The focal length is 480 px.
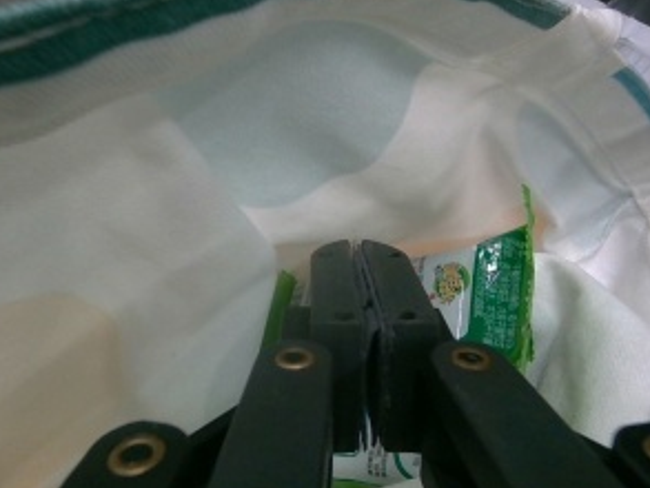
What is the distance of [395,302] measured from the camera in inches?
3.28

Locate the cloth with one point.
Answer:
(114, 207)

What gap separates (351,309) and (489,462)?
34mm

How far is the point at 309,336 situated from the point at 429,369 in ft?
0.068

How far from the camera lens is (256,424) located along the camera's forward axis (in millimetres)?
56

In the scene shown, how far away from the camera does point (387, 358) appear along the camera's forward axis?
0.076m

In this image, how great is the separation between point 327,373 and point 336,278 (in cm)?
2.9

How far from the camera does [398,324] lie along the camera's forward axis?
7.7 centimetres

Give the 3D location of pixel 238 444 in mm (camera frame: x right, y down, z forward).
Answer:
(-10, 23, 54)

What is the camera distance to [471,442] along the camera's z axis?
0.057 meters

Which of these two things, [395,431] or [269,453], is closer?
[269,453]

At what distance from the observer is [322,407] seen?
0.060 meters

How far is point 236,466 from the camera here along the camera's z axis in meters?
0.051

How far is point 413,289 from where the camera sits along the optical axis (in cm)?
8.8

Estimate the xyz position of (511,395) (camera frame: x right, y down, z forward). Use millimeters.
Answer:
(24, 19, 61)

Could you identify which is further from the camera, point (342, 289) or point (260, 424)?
point (342, 289)

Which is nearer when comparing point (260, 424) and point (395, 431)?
point (260, 424)
